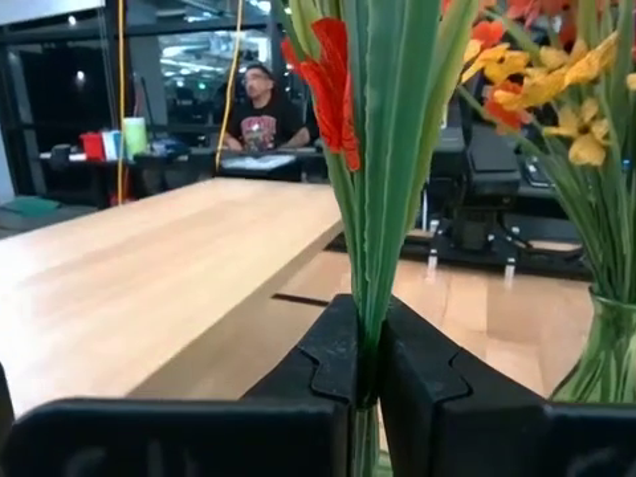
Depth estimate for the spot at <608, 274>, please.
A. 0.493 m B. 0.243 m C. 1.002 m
B
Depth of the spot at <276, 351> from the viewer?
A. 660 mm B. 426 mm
B
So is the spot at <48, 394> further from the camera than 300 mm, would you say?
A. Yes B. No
B
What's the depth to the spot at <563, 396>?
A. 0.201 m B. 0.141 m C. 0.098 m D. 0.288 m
D
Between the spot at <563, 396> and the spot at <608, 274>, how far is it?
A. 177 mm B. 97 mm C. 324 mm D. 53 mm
B
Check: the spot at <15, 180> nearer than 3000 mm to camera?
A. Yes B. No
B
